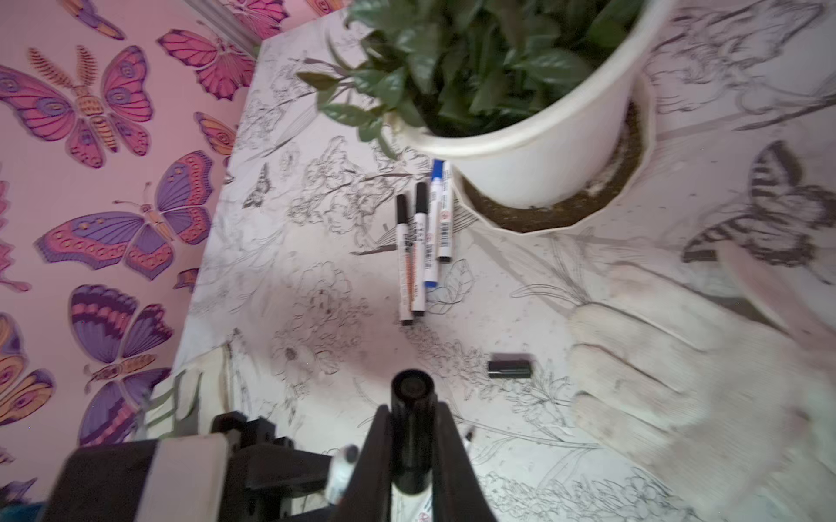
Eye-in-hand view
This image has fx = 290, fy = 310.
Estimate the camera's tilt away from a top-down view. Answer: Approximately 32 degrees
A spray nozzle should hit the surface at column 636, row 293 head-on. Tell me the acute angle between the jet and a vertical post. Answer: Approximately 11 degrees
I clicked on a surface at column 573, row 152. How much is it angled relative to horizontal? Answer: Approximately 87 degrees
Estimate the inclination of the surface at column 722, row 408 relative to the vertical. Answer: Approximately 27 degrees
